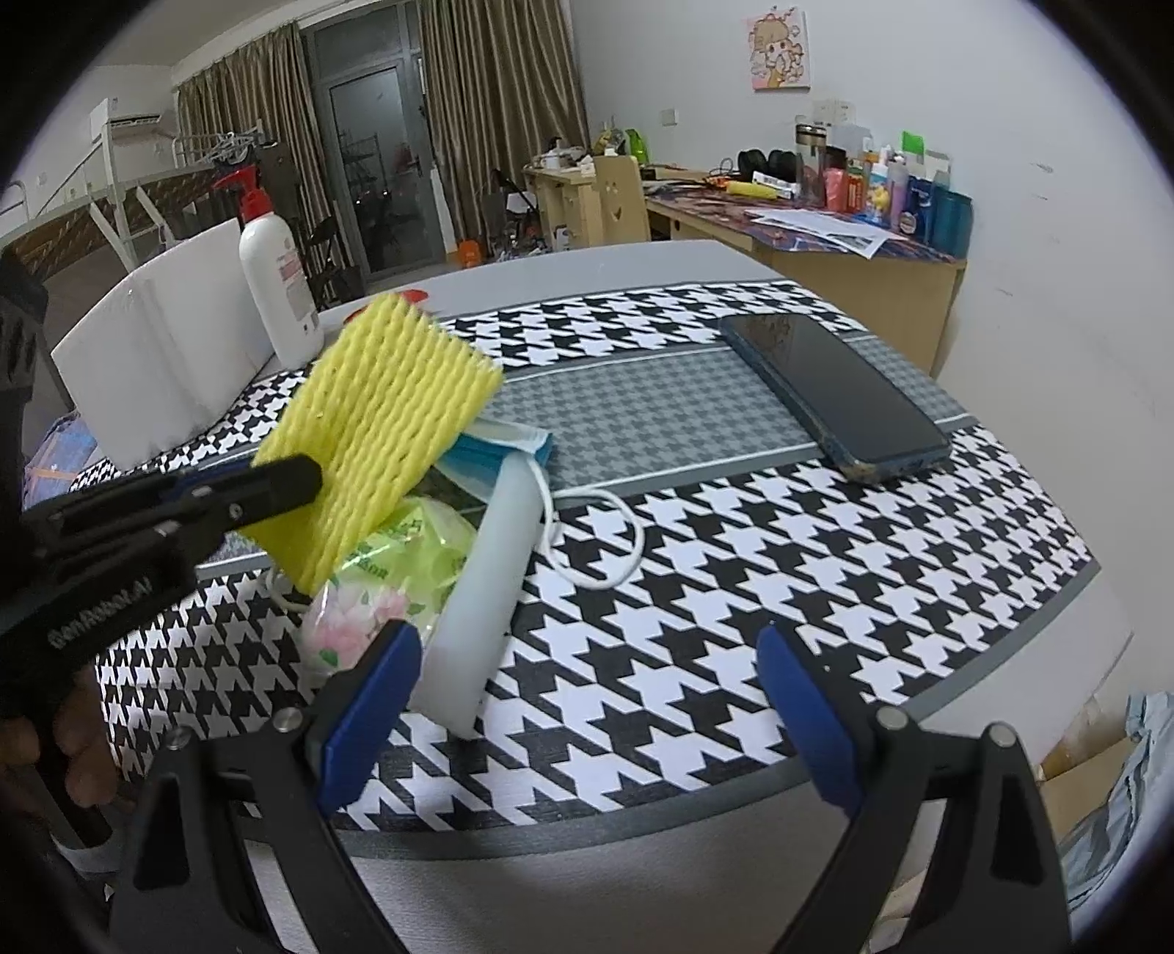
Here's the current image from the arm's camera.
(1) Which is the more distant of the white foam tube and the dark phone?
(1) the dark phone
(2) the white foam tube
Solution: (1) the dark phone
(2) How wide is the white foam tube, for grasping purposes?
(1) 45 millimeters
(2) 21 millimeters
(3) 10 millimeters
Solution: (2) 21 millimeters
